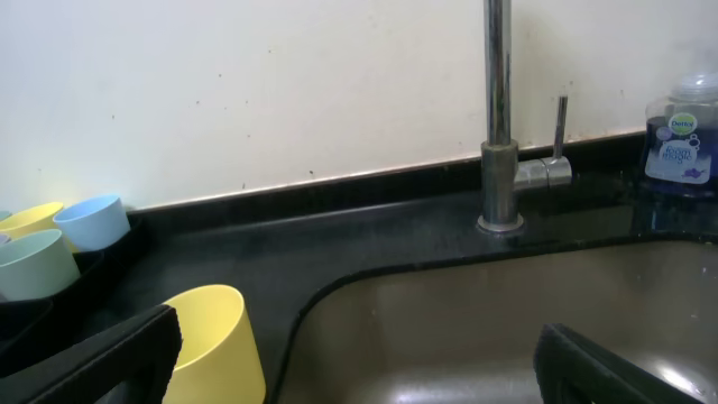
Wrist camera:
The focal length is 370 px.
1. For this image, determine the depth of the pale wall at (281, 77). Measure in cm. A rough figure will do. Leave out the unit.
47
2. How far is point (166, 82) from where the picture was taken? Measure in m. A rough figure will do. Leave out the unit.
0.48
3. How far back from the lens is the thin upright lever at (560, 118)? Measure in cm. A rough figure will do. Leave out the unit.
37
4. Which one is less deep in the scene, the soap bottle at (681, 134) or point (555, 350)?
point (555, 350)
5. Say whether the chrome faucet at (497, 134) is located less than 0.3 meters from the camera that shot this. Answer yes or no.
no
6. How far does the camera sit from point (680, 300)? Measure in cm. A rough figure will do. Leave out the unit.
37
